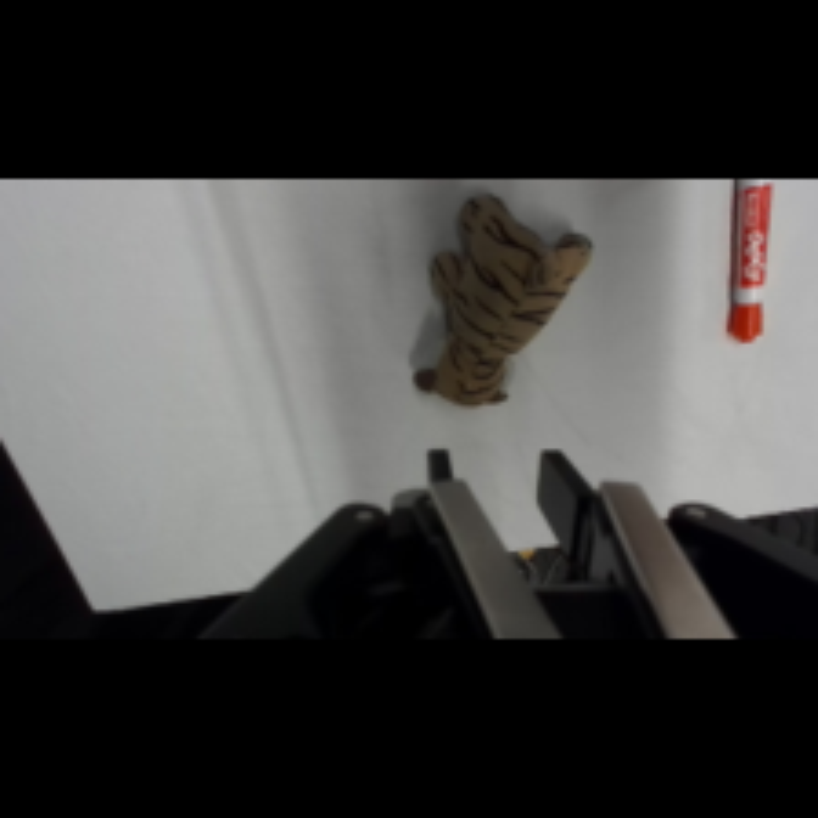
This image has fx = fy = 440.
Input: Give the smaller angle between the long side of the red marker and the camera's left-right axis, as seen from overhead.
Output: 80 deg.
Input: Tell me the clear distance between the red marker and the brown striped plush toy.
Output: 11 cm.
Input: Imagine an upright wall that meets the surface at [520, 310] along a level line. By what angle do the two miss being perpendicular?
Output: 8 deg.
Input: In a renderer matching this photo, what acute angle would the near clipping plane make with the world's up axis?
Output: 71 deg.
